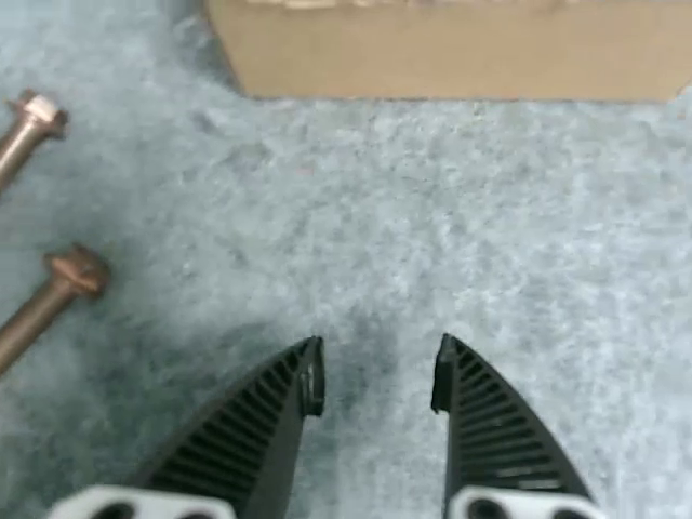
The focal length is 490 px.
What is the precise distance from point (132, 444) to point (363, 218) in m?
0.10

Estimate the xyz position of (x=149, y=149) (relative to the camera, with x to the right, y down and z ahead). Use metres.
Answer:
(-0.072, -0.038, 0.170)

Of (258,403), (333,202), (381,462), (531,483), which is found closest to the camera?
(531,483)

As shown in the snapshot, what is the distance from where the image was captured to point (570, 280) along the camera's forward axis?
150mm

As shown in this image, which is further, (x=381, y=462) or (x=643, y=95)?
(x=643, y=95)

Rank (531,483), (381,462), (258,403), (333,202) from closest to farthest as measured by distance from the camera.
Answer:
(531,483)
(258,403)
(381,462)
(333,202)

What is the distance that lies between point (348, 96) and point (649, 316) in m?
0.12

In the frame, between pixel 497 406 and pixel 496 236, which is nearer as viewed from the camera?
pixel 497 406

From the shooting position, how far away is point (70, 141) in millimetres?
172

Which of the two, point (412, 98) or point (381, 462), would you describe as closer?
point (381, 462)

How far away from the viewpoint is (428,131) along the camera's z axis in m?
0.17

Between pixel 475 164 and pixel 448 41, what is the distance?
0.04 metres

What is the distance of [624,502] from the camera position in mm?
133

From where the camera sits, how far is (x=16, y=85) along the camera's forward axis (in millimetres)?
181

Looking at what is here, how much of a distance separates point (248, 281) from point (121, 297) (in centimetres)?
4.0

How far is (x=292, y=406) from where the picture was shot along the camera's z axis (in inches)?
4.18

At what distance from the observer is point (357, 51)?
0.15m

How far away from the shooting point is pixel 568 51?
0.475 ft

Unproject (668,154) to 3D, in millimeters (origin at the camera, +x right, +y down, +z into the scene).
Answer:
(103, -35, 162)

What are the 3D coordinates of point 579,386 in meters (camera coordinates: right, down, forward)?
(0.064, 0.037, 0.142)

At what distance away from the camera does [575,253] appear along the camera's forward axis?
0.15 m

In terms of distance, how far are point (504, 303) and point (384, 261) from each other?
39mm

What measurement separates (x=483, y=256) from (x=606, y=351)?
4.5 centimetres
